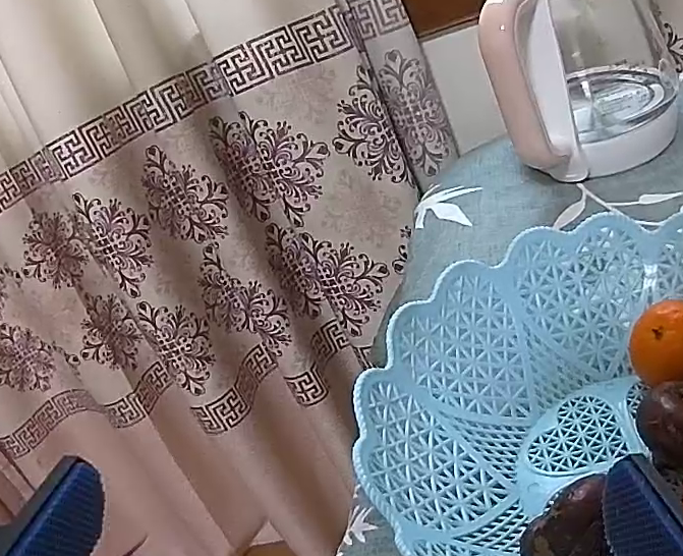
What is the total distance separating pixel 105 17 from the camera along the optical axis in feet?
2.038

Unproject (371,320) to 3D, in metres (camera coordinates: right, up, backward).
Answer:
(0.037, -0.053, -0.781)

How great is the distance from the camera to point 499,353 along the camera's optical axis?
28.1 cm

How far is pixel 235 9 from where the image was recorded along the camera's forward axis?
2.040 ft

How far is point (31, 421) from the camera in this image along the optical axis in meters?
1.042

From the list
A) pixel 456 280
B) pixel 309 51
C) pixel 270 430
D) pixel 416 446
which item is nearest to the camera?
pixel 416 446

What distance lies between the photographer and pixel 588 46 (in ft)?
1.503

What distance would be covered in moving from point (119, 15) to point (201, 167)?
20.2cm

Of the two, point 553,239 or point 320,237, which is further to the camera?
point 320,237

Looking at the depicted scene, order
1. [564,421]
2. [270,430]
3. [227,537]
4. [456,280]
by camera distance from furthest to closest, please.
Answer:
[227,537], [270,430], [456,280], [564,421]

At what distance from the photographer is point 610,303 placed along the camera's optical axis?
11.21 inches

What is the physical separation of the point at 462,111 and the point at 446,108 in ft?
0.064

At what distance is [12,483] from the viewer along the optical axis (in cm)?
118.2

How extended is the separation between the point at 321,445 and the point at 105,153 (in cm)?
49.5

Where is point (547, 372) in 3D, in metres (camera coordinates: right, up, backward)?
(0.096, -0.044, -0.279)

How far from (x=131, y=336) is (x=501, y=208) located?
0.727 meters

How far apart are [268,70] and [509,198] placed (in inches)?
12.67

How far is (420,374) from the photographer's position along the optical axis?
0.262m

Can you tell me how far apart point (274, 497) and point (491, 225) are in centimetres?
63.1

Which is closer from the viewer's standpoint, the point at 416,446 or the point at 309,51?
the point at 416,446

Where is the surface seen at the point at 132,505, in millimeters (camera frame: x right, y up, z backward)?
(-413, -448, -1133)

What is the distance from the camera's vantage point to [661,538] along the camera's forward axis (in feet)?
0.274
